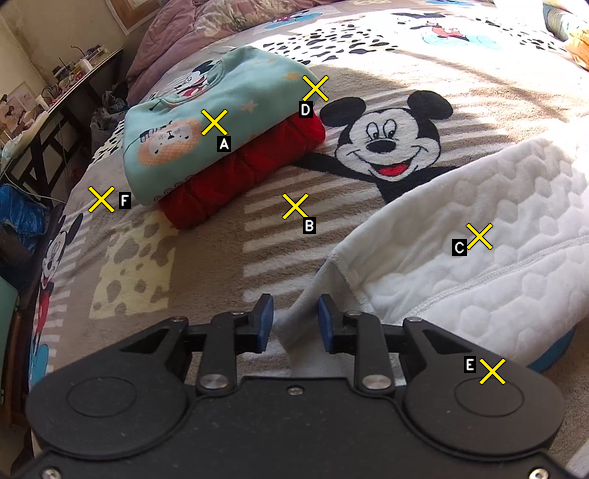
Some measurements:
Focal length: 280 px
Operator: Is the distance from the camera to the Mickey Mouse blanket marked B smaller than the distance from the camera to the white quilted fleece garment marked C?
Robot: Nope
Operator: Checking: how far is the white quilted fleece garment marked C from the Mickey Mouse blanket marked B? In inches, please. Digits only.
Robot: 6.4
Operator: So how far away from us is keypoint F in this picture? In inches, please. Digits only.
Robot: 15.8
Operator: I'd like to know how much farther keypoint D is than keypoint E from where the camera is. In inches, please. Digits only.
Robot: 7.4
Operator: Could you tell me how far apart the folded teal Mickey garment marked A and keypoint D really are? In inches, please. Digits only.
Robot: 4.0
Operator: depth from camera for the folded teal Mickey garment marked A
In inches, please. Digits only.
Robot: 9.0
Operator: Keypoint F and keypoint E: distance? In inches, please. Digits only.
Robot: 21.3
